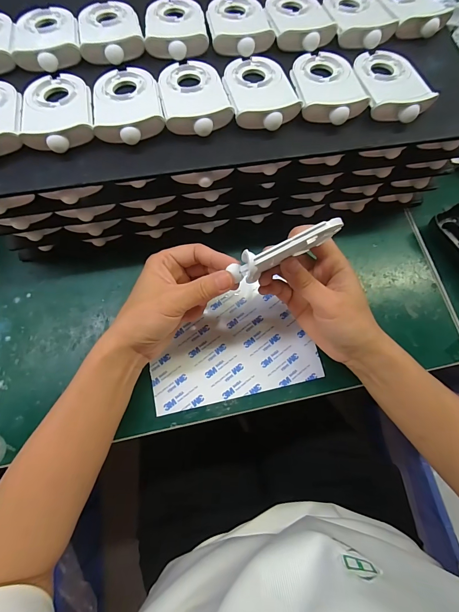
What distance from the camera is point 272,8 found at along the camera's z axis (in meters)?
0.310

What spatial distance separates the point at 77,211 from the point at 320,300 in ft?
0.787

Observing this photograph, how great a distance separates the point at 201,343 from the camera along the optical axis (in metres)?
0.326

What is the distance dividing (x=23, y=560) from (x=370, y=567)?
26.6 cm

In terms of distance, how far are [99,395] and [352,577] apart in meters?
0.235

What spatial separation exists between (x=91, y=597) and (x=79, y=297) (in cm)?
84.0

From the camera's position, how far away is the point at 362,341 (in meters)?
0.257

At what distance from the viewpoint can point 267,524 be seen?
0.356 m

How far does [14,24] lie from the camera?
298 mm

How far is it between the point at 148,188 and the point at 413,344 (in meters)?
0.316

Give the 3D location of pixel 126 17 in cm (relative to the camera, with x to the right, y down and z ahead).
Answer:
(-10.3, -28.7, 30.4)

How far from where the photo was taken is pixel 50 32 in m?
0.295

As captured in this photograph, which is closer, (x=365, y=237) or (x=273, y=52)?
(x=273, y=52)

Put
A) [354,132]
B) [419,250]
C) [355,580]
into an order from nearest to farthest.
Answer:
[355,580]
[354,132]
[419,250]

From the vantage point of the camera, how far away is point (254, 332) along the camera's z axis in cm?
33.0

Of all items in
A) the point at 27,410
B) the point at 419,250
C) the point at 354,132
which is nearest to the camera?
the point at 354,132

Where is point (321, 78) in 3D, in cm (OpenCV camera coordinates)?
(8.4, -20.9, 28.0)

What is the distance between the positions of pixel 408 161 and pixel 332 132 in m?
0.100

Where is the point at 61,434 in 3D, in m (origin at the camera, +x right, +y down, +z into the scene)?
(-0.135, 0.103, 0.244)

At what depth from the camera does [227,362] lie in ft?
1.050

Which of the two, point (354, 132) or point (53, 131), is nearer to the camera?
point (53, 131)

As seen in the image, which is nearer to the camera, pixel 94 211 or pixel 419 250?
pixel 94 211

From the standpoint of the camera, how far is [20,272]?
35.0 centimetres
